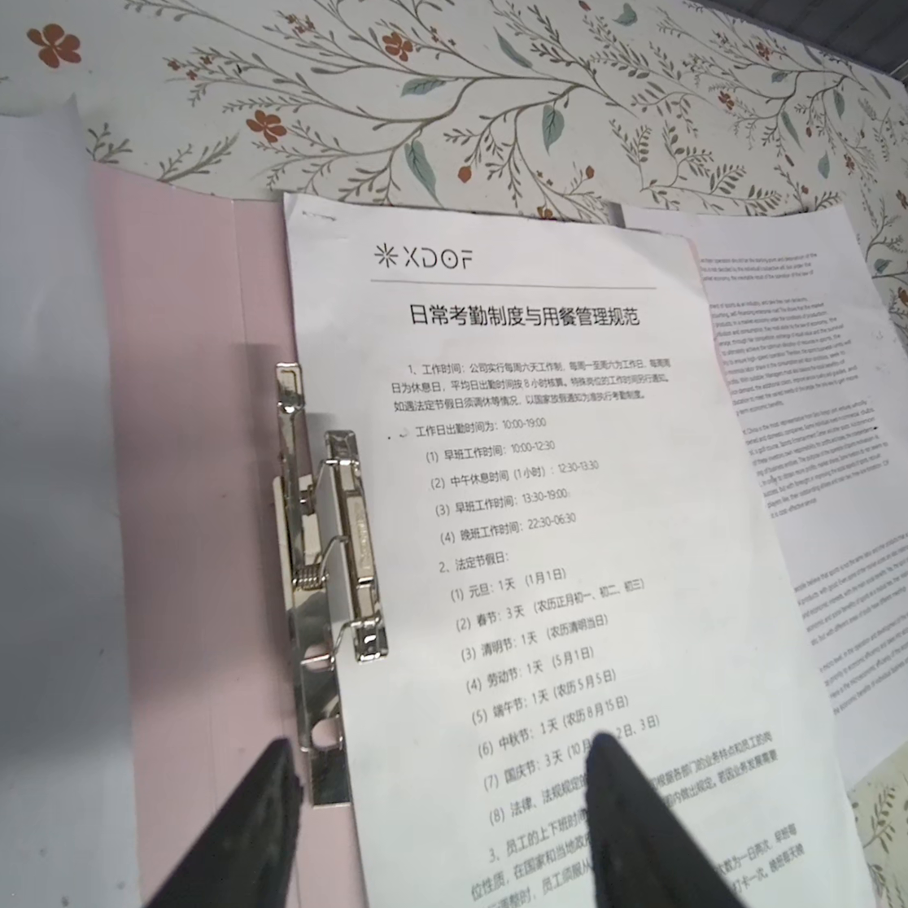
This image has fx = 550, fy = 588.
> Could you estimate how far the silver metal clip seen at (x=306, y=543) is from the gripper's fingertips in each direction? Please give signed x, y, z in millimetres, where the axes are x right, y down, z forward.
(-44, -23, 88)
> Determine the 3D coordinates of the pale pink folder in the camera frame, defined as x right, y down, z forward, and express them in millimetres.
(-88, -67, 195)
